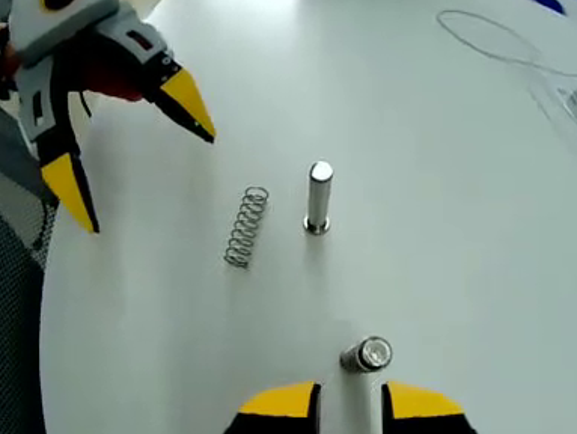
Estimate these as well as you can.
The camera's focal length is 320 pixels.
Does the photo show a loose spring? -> yes
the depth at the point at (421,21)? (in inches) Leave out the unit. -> 14.2
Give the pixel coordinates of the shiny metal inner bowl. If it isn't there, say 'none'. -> none
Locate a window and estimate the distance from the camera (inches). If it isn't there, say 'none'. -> none
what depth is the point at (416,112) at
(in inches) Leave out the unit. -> 10.2
